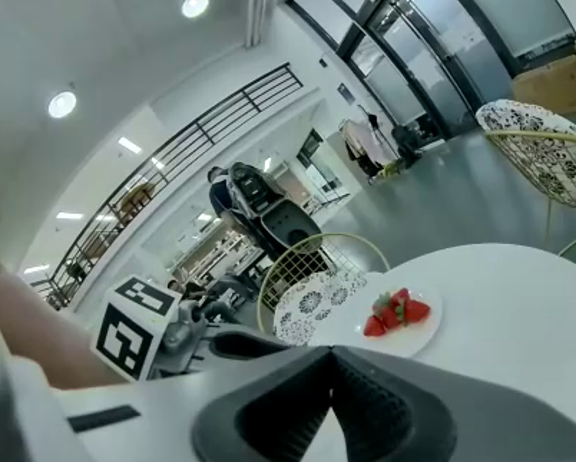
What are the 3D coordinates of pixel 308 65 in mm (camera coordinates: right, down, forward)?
(313, -3801, 4345)

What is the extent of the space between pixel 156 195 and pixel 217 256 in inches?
70.91

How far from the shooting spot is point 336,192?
543.1 centimetres

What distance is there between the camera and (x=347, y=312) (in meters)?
0.404

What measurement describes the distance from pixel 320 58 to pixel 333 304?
5077 mm

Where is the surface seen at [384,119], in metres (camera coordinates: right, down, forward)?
(1.906, -2.356, 3.933)

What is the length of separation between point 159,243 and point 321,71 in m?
5.094

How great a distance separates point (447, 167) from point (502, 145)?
269.1 cm

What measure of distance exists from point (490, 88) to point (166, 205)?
6.055 meters

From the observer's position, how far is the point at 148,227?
4414 millimetres

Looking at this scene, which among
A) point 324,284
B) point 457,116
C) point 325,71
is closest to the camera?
point 324,284

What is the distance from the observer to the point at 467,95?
2.277m

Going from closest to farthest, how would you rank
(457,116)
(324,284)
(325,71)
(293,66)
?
(324,284), (457,116), (325,71), (293,66)

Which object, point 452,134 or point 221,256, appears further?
point 221,256

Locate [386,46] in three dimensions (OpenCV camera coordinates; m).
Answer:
(1.516, -3.266, 2.885)

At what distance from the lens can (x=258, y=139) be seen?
4.676m

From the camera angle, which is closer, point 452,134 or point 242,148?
point 452,134

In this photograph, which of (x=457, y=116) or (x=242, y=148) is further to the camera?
(x=242, y=148)

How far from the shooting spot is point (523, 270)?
16.5cm

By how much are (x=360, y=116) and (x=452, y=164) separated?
2.500 meters

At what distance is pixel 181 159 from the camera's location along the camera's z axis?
459.8cm

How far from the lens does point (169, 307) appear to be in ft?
0.653

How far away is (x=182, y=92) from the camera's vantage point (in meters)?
4.423
